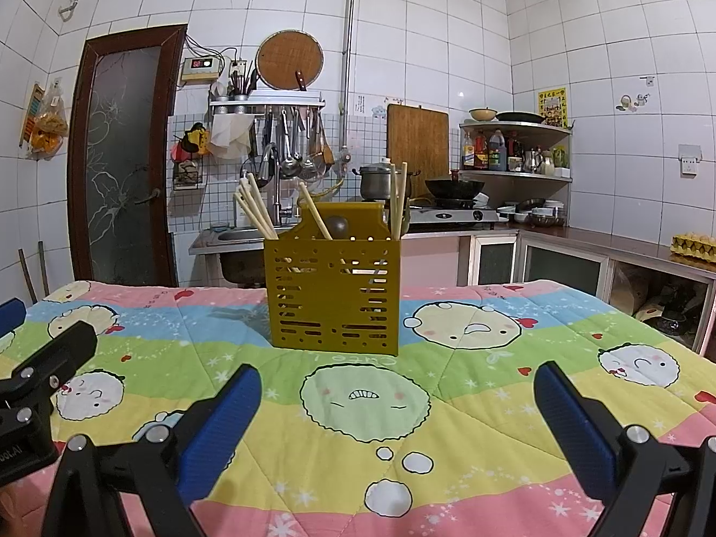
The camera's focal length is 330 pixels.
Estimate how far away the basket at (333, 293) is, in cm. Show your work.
Actual size ≈ 15.2 cm
Opposite edges: (265, 279), (399, 279)
Size in the image = 399 - 265 = 134 px
Depth = focal length · actual size / size in the image = 330 · 15.2 / 134 = 37.4 cm
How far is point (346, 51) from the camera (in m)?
1.610
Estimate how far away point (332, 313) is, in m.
0.367
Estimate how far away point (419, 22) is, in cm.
178.4
